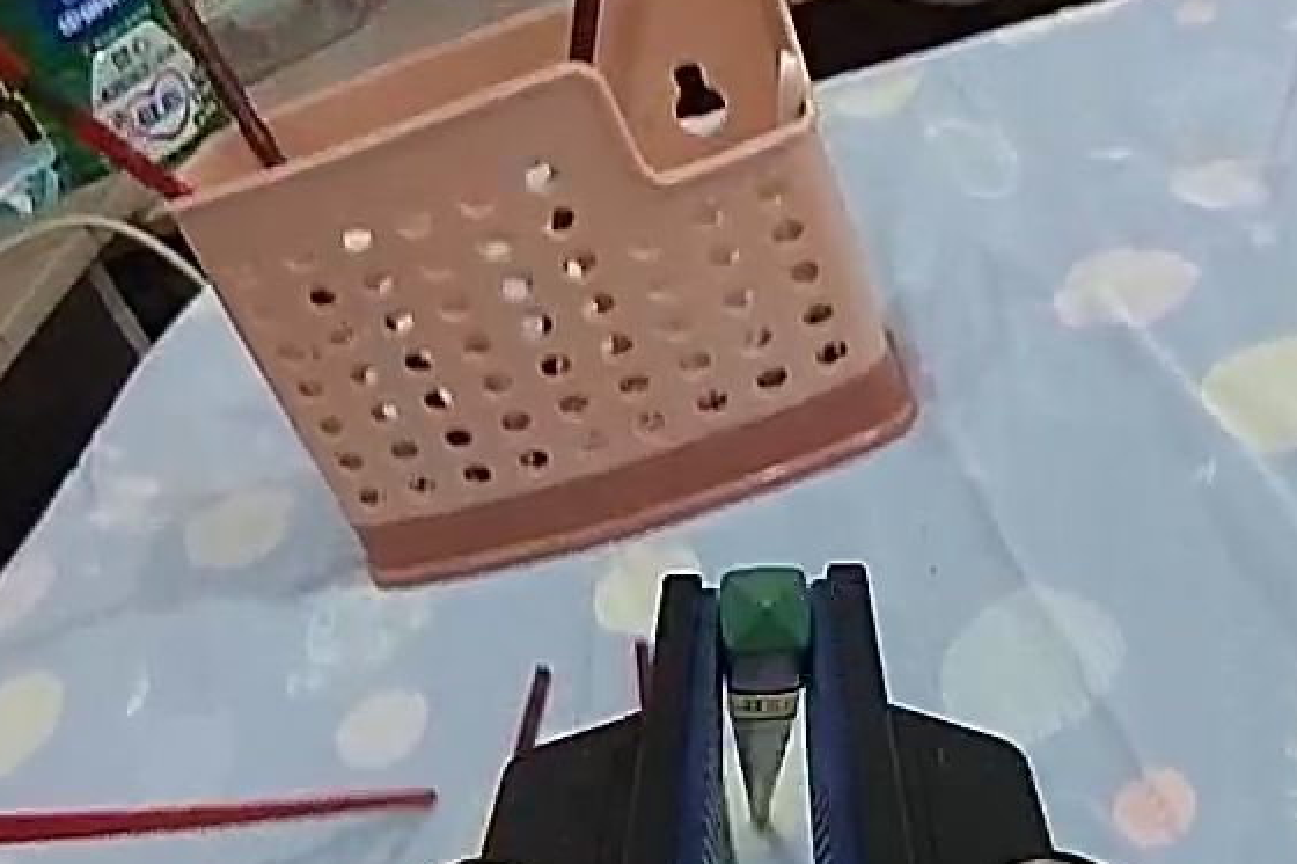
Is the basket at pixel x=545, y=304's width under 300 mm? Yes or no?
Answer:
yes
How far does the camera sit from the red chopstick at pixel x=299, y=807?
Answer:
about 370 mm
